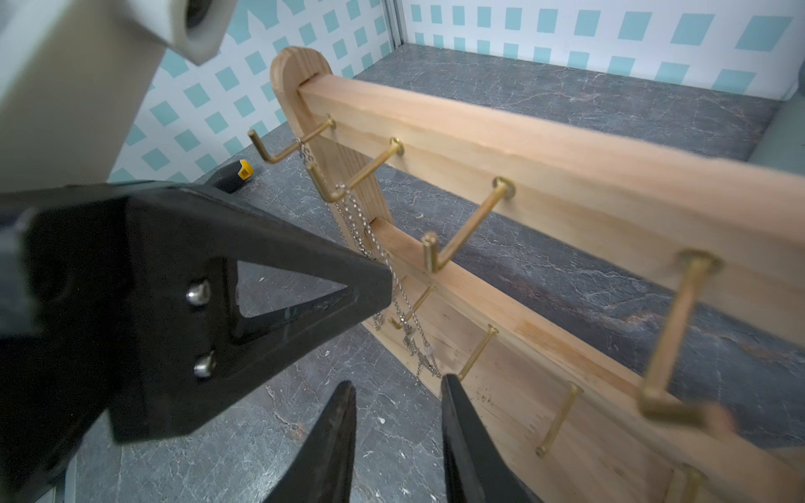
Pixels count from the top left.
Operator: Straight-line distance, gripper fingertips to the gold hook at column 432, row 242?
Robot: Around 6.4 centimeters.
